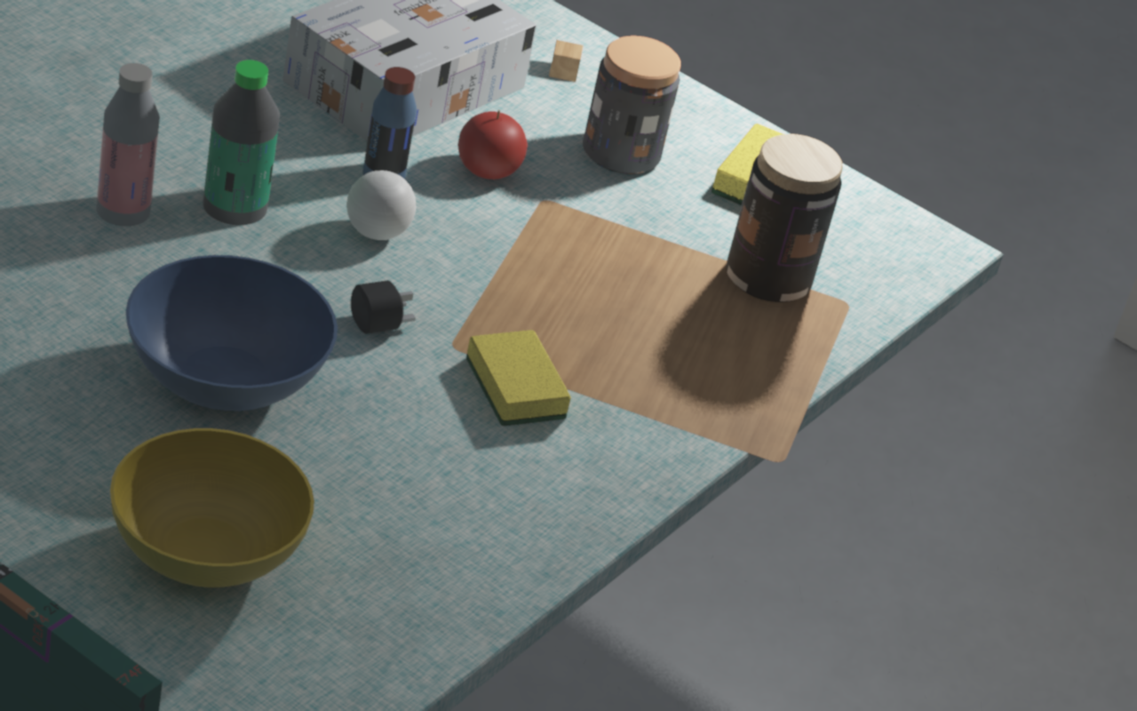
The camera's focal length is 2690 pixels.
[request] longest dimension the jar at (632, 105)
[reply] 0.5 ft
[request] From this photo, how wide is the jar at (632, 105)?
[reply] 0.3 ft
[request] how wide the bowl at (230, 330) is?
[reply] 0.6 ft
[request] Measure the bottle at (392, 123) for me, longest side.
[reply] 0.3 ft
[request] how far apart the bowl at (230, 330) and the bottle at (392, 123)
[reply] 1.0 ft
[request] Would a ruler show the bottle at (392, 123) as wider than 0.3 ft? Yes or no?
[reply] no
